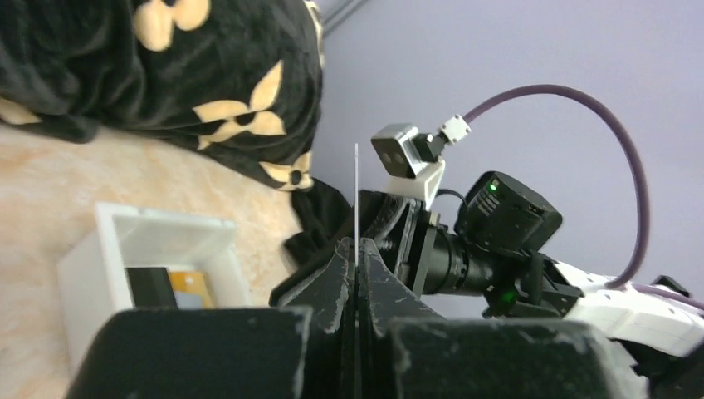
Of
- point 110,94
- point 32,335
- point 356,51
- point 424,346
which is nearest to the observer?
point 424,346

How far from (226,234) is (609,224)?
2.256 feet

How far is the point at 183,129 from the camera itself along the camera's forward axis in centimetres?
46.7

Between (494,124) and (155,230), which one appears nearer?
(155,230)

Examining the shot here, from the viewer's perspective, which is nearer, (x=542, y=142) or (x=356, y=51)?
(x=542, y=142)

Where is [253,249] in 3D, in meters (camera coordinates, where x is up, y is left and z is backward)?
(-0.073, 0.153, -0.526)

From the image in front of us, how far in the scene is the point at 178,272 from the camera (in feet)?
1.237

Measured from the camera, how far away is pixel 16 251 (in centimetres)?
27.3

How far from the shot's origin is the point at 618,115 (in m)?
0.647

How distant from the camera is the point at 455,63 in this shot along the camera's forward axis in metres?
0.748

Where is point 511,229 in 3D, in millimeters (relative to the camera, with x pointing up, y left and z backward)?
(-25, -128, -298)

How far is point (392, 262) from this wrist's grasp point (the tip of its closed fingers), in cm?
11.9

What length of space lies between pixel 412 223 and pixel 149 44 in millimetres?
301

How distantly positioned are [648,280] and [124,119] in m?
0.863

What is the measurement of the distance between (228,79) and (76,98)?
15.8cm

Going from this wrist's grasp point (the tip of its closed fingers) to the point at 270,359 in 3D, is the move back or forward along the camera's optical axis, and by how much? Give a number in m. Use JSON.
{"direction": "back", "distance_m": 0.117}

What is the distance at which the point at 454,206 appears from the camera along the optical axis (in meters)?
0.775

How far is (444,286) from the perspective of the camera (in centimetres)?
30.3

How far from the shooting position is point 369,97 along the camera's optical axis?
2.667 feet

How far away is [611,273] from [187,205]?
75.7 cm

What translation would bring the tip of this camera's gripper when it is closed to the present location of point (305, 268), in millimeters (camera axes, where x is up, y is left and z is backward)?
(-34, 41, -130)

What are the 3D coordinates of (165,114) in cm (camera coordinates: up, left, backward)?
(9.8, 22.1, -40.8)

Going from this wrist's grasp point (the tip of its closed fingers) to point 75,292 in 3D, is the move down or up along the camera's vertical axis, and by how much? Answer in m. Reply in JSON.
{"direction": "down", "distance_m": 0.052}

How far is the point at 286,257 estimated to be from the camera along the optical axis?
585 mm

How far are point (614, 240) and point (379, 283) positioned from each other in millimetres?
758

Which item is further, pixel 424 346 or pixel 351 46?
pixel 351 46

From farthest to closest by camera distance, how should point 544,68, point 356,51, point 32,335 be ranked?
point 356,51, point 544,68, point 32,335
